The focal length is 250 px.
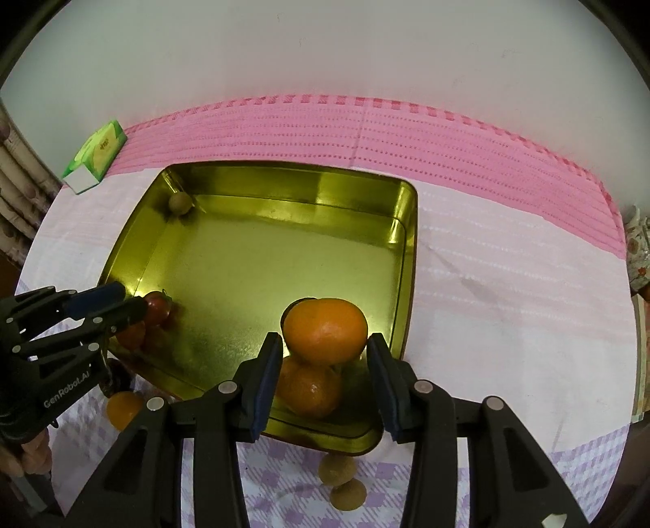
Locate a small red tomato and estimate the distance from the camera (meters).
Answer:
[157, 307], 0.167 meters

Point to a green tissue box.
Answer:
(96, 156)

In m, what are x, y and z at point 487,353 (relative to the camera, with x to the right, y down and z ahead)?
(0.125, 0.059, 0.155)

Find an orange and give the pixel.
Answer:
(325, 331)

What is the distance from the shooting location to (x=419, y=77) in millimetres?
238

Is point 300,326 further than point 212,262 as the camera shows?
No

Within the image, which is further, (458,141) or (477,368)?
(458,141)

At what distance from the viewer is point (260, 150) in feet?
0.858

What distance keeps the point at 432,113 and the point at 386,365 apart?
33.6 cm

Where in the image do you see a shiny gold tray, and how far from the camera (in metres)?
(410,260), 0.147 metres

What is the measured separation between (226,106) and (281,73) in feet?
0.348

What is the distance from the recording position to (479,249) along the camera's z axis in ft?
0.625

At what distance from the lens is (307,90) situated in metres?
0.296

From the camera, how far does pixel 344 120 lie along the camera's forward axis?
27.2 cm

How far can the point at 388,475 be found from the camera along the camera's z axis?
0.127m

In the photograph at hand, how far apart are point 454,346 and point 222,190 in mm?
248

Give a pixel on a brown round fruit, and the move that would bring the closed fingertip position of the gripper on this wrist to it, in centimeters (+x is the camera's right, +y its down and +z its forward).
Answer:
(180, 202), offset (-14.5, -11.1, 8.6)

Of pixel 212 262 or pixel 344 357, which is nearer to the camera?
pixel 344 357

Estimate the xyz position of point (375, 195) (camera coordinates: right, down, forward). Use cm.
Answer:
(4.0, -6.3, 18.5)

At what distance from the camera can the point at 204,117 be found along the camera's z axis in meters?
0.313

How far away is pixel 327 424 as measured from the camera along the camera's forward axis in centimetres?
14.6

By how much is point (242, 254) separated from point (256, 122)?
210 millimetres
